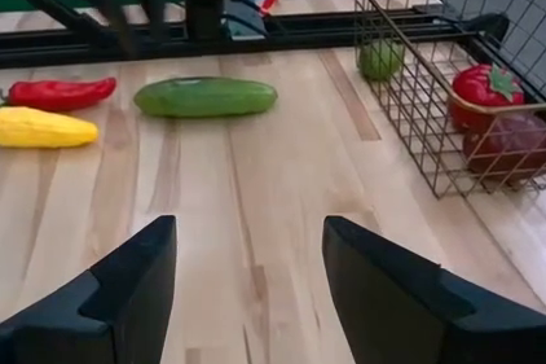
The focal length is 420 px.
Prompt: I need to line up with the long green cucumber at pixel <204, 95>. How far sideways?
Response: 2.9 cm left.

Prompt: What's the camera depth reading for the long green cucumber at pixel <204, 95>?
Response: 47.2 cm.

